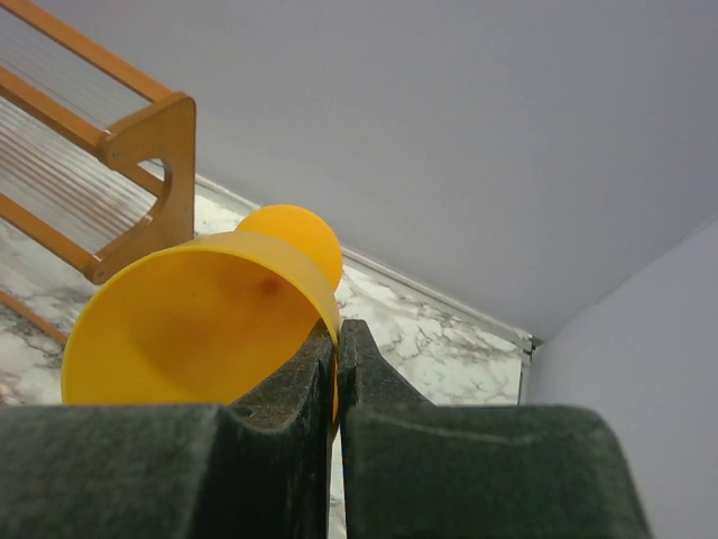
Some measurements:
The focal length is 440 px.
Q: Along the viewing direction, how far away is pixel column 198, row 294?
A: 17.3 cm
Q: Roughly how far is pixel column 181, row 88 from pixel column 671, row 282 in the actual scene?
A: 72.8 cm
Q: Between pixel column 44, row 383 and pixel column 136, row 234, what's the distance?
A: 22.2 cm
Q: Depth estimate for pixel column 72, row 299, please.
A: 57.5 cm
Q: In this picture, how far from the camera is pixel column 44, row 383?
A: 51.1 cm
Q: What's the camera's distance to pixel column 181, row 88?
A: 64.8 cm
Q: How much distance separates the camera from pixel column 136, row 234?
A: 46.3 cm
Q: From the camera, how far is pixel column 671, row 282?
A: 56.0 cm
